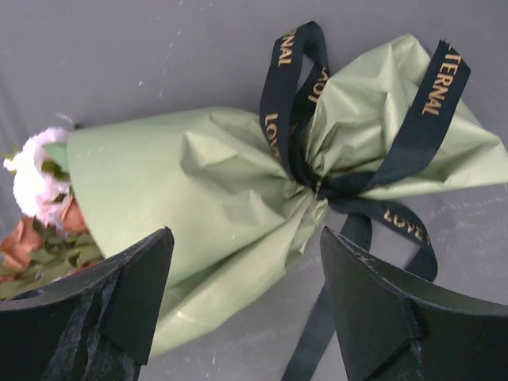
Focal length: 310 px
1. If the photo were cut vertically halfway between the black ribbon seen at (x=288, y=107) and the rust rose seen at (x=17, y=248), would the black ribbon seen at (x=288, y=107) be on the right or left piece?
Right.
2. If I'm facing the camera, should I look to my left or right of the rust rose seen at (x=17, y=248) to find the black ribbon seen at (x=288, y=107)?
Left.
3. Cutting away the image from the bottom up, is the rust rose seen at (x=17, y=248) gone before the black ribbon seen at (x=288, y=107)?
Yes.
